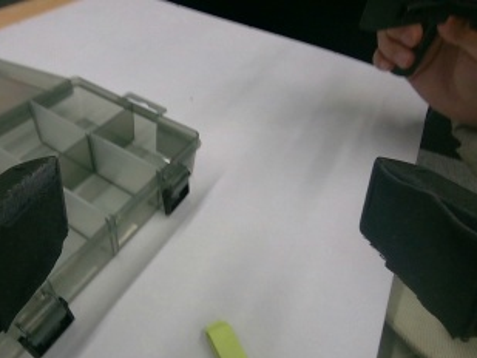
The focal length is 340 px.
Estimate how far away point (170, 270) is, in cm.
22.0
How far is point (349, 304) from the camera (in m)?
0.215
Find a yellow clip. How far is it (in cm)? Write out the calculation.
Position in the image: (224, 341)
Edge pixels: (216, 354), (238, 343)
Apparent span = √((238 - 216)² + (354 - 343)²) = 25 px
True span ≈ 1.3 cm
Depth = focal length × true span / apparent span = 340 × 1.3 / 25 = 17.7 cm
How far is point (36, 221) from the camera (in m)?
0.077
